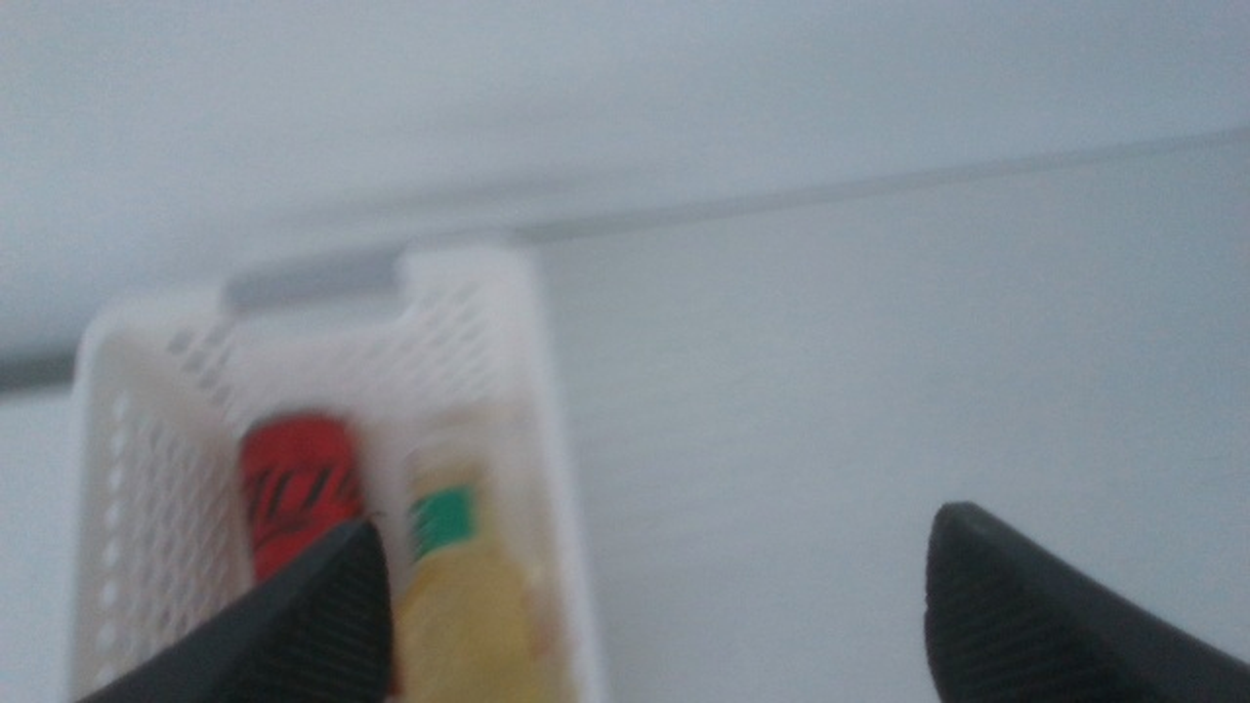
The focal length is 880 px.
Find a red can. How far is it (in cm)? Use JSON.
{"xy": [297, 452], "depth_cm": 43.5}
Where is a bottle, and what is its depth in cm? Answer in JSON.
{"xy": [471, 662], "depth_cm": 37.7}
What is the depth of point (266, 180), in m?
0.464
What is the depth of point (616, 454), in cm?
49.1
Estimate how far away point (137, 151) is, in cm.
42.6
